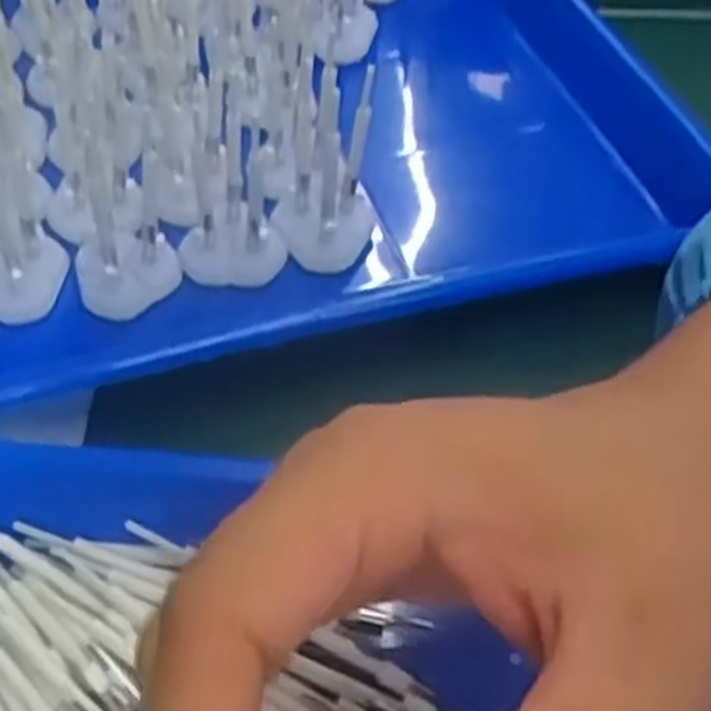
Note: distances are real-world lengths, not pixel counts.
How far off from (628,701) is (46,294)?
247 mm

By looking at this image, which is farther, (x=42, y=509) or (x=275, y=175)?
(x=275, y=175)

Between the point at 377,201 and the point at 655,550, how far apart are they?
0.230m

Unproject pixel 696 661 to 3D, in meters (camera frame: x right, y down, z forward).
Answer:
(0.054, 0.048, 0.186)

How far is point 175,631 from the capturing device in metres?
0.181

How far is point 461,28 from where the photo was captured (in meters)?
0.489

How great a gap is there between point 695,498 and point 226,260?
20.1cm

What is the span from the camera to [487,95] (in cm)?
46.2

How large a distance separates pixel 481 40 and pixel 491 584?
34.7 cm

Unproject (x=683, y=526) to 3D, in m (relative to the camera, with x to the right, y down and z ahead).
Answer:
(0.057, 0.030, 0.203)

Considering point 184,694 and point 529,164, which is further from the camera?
point 529,164

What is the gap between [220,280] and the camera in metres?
0.371

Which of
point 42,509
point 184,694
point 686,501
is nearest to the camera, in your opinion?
point 184,694

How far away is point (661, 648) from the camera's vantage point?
0.599ft

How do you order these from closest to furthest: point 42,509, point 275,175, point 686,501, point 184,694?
point 184,694 < point 686,501 < point 42,509 < point 275,175

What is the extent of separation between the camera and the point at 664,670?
0.181 m

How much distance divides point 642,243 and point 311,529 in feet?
0.732

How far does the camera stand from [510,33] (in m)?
0.487

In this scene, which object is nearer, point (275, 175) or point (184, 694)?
point (184, 694)

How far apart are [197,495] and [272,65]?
0.643ft

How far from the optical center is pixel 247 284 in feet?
1.222

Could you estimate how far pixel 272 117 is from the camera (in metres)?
0.419

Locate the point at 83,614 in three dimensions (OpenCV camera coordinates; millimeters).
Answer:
(-74, 70, 288)
